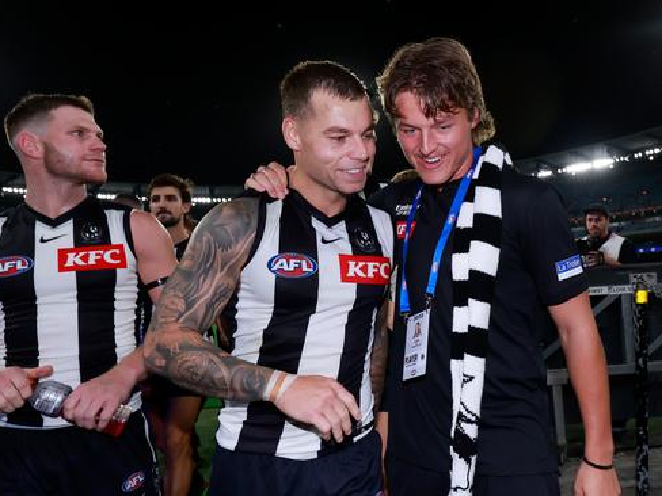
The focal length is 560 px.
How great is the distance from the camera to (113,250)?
2103 millimetres

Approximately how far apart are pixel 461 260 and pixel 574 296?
0.34 meters

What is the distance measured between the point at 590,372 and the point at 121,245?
5.50 feet

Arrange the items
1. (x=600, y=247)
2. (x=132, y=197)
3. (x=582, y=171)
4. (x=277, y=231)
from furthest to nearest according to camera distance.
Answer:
(x=582, y=171) > (x=600, y=247) > (x=132, y=197) > (x=277, y=231)

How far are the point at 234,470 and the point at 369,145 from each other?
44.8 inches

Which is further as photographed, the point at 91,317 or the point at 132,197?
the point at 132,197

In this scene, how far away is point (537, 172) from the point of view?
34.0m

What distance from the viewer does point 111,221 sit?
2.19 metres

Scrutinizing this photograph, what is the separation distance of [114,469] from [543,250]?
64.2 inches

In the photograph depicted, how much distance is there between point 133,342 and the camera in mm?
2141

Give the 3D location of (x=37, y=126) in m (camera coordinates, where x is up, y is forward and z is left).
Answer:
(0.51, 2.25, 1.22)

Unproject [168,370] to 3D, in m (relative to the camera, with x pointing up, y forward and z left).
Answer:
(-0.34, 1.52, 0.45)

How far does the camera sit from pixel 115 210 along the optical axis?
7.34 ft

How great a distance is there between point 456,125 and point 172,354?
117 centimetres

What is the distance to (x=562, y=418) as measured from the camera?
4787mm

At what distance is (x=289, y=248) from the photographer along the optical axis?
5.81ft

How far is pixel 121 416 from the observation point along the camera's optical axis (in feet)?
5.87

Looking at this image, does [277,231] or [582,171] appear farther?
[582,171]

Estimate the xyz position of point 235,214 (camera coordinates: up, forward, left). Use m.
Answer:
(0.11, 1.75, 0.30)

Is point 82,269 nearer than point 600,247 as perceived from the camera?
Yes

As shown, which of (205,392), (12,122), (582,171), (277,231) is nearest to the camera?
(205,392)

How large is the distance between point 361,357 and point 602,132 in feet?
106

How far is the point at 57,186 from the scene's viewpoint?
7.29ft
